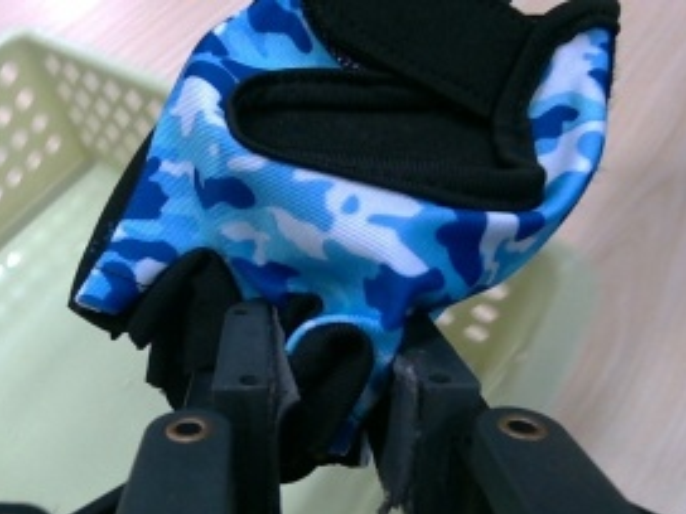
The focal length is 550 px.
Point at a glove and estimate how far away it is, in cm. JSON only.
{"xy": [361, 170], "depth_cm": 8.0}
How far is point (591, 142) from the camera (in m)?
0.078
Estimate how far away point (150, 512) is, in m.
0.054
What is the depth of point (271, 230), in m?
0.086
